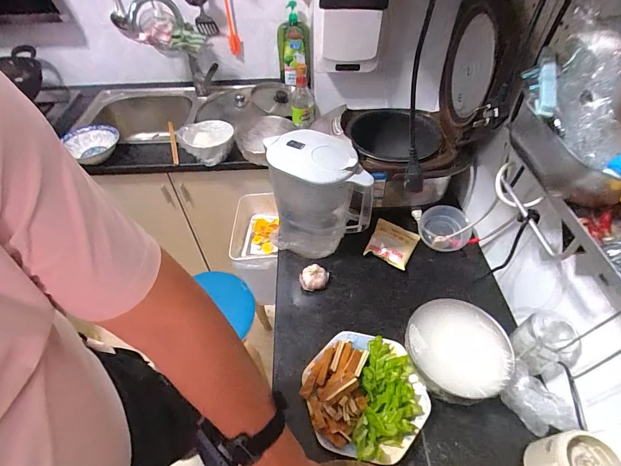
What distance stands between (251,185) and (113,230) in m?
0.858

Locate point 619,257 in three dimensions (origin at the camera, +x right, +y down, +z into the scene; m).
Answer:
(0.291, 0.024, 0.313)

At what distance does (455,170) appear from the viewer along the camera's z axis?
0.771 meters

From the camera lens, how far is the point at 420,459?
537mm

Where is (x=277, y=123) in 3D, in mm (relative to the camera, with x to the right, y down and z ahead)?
(-104, -343, 1044)

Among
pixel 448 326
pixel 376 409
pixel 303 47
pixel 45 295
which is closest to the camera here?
pixel 45 295

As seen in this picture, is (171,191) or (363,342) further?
(171,191)

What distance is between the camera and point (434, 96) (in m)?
1.212

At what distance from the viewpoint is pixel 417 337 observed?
0.576 meters

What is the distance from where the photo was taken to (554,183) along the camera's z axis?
0.344 m

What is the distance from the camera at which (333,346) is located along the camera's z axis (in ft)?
1.964

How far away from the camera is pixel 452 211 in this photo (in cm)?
79.4

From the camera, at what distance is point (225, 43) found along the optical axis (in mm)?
1226

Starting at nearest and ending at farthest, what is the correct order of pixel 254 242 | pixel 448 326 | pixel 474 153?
pixel 448 326 < pixel 474 153 < pixel 254 242

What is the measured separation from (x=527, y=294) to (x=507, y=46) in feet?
1.496

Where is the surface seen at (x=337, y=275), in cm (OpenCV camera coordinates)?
(6.1, 9.7, 76.2)

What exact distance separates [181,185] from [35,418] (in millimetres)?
947

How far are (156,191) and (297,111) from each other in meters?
0.546

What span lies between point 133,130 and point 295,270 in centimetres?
103.0

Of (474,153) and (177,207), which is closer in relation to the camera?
(474,153)

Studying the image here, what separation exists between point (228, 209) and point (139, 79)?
660 millimetres

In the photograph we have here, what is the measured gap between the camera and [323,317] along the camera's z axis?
27.82 inches
